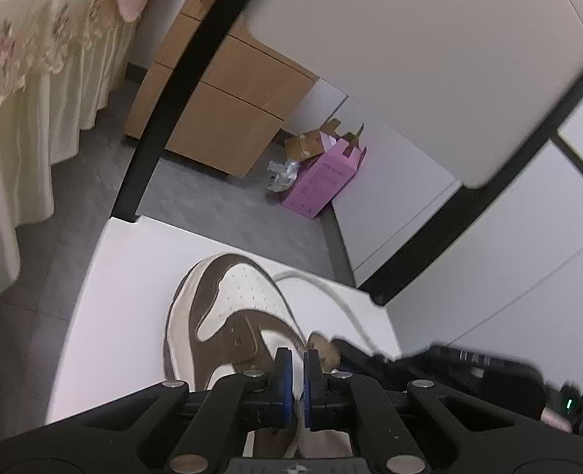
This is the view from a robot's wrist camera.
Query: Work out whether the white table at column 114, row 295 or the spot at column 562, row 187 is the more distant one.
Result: The spot at column 562, row 187.
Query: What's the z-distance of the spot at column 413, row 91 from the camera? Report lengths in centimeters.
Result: 28.1 cm.
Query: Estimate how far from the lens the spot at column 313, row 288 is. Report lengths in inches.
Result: 15.4 in.
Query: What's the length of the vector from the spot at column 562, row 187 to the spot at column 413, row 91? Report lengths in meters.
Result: 0.524 m.
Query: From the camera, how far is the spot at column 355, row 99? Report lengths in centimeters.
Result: 28.2 cm.
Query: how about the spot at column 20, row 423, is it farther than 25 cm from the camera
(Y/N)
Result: Y.
